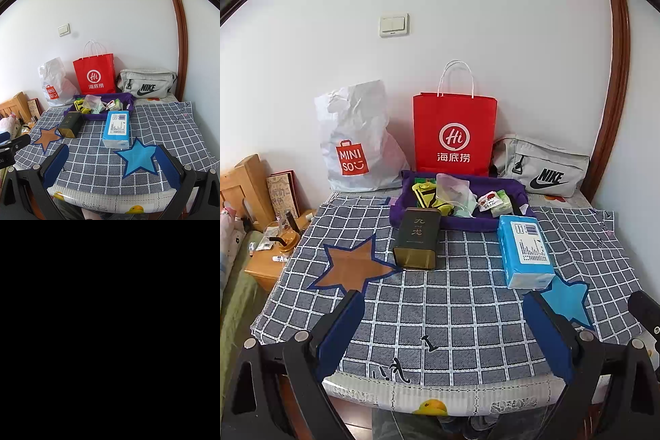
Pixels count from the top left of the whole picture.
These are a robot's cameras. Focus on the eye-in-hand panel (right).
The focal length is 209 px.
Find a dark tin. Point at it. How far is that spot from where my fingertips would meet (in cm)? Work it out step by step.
Where the fingertips would meet: pixel (443, 289), depth ≈ 13.1 cm
Dark tin: pixel (417, 236), depth ≈ 38.3 cm
Forward = object depth - fingertip depth = 38.3 - 13.1 = 25.2 cm
Right of the fingertips ≈ -4.8 cm
Down from the fingertips ≈ -3.1 cm
Distance = sqrt(forward^2 + right^2 + down^2) = sqrt(25.2^2 + (-4.8)^2 + (-3.1)^2) = 25.8 cm
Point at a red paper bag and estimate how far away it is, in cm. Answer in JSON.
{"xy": [454, 135], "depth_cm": 53.5}
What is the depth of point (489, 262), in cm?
42.4
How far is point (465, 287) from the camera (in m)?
0.383
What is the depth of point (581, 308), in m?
0.336
